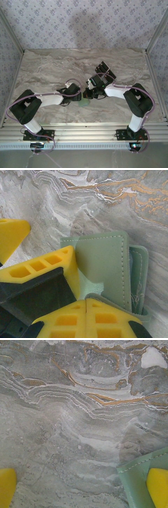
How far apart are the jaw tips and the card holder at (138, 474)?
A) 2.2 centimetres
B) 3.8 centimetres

B) 3.8 centimetres

